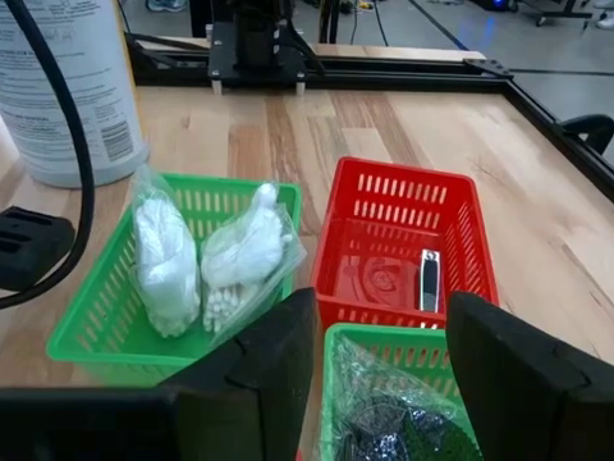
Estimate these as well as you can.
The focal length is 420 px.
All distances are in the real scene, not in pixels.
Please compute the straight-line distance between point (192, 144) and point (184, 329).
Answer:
approximately 24.5 centimetres
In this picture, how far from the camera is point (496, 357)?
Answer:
approximately 7.5 centimetres
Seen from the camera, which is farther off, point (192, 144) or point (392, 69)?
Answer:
point (392, 69)
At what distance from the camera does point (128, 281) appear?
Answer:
approximately 27.5 centimetres
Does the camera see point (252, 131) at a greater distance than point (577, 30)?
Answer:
no
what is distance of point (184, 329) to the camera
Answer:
approximately 26.7 centimetres
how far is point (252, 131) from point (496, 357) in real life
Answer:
approximately 44.0 centimetres
